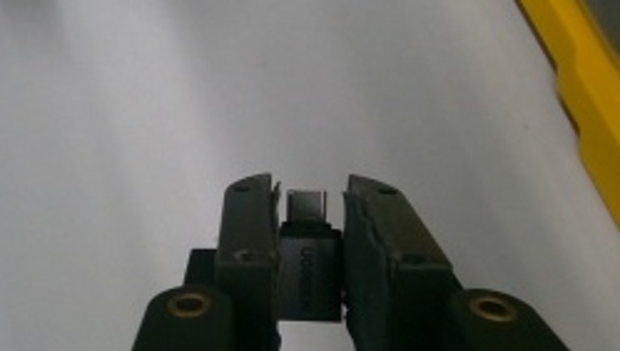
the small dark adapter-like plug at (307, 260) z distance from camera: 88 mm.
pixel (504, 324) compared to pixel (317, 332), nearer: Pixel (504, 324).
depth of pixel (534, 153): 217 mm.
pixel (372, 349) camera distance: 79 mm.
Distance (pixel (372, 349), pixel (466, 212)): 138 mm.
pixel (466, 212) depth: 208 mm.
range to pixel (461, 177): 212 mm.
